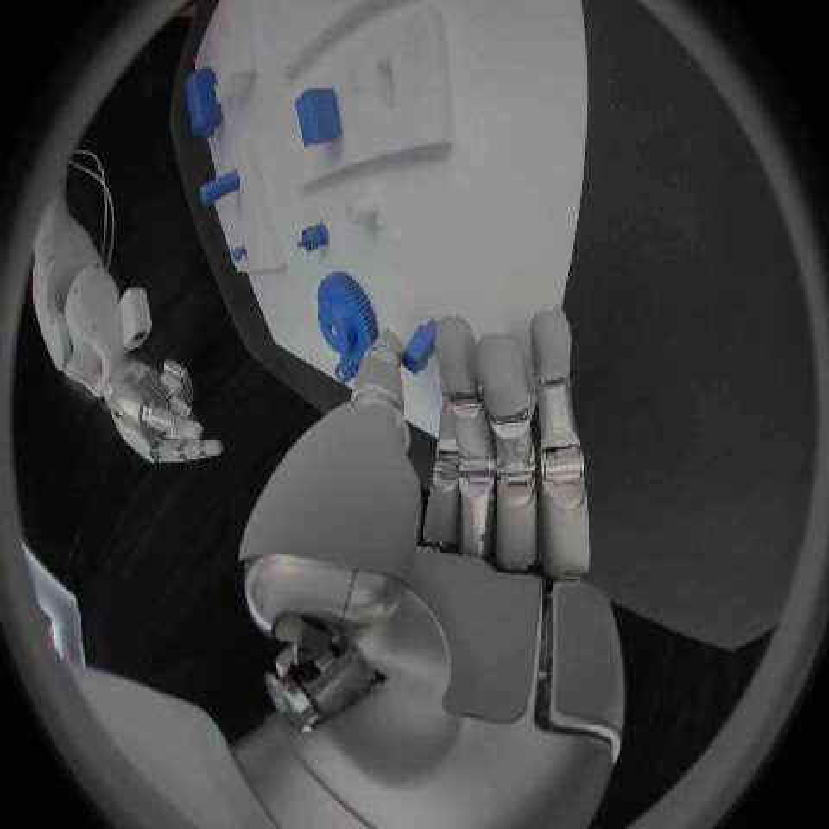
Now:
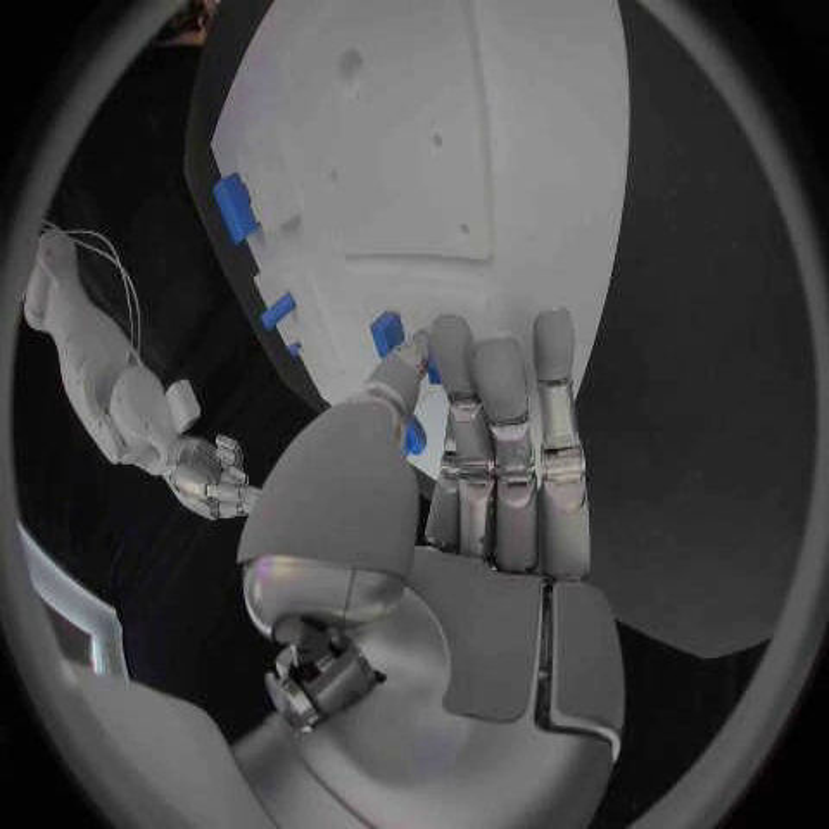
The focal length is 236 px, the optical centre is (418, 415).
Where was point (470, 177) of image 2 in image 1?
out of view
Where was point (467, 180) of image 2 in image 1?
out of view
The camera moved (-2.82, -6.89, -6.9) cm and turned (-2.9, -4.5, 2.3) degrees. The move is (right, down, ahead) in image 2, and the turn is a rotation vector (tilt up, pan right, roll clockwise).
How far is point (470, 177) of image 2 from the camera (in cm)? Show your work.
In image 1: out of view, so can't triangulate
Depth by eye: about 7.8 cm
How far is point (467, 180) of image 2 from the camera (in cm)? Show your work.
In image 1: out of view, so can't triangulate
Depth by eye: about 8.0 cm
